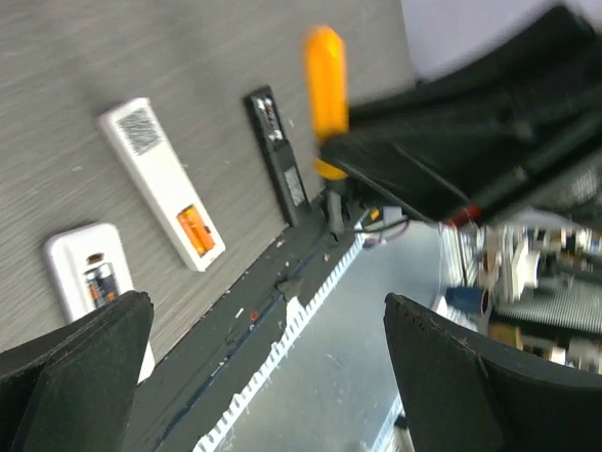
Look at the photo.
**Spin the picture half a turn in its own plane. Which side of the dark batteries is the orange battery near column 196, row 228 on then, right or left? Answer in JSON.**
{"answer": "left"}

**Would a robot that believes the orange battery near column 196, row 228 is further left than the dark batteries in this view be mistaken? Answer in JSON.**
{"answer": "yes"}

